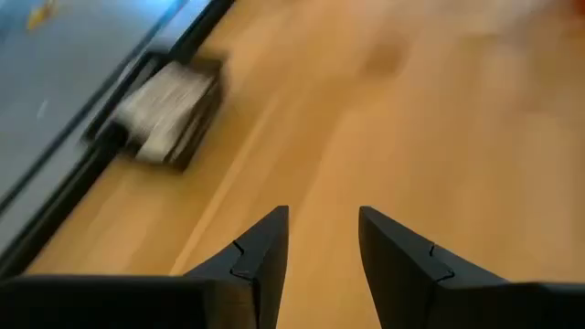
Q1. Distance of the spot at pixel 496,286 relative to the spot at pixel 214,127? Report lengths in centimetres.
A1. 35.4

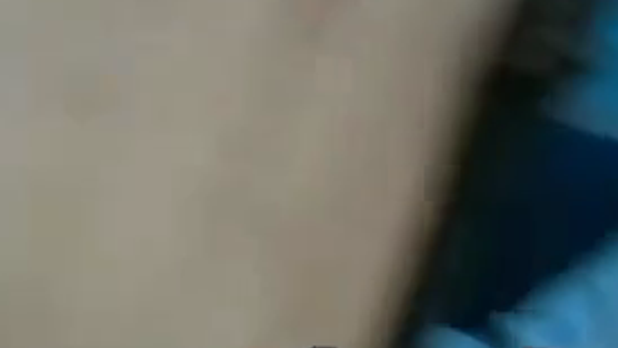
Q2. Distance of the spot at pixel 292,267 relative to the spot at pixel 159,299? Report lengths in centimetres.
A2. 5.6

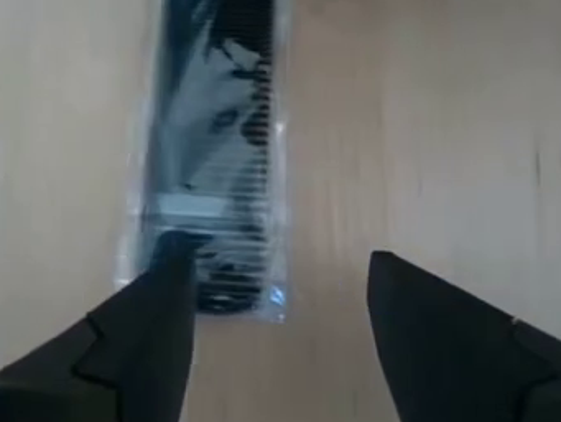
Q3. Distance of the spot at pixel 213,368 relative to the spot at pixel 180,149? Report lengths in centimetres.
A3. 5.3

